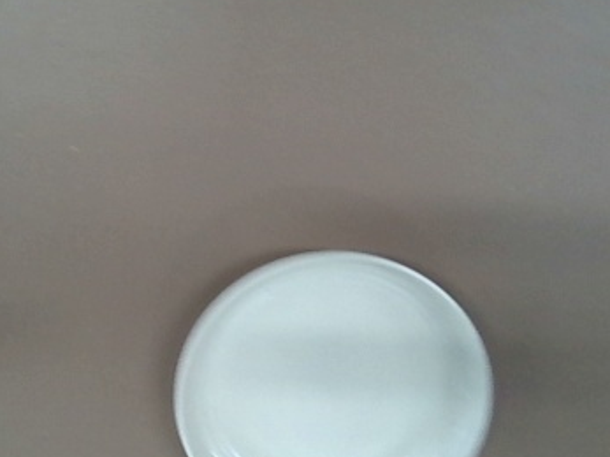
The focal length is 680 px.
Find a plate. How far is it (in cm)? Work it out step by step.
Pixel: (334, 373)
Endpoints: (174, 396), (491, 396)
Apparent size = 491 - 174 = 317 px
Real size ~ 19.9 cm
Distance from the camera = focal length * real size / apparent size = 680 * 19.9 / 317 = 42.7 cm
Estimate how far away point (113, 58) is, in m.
0.398
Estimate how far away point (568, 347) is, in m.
0.443
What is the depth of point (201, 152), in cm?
41.2
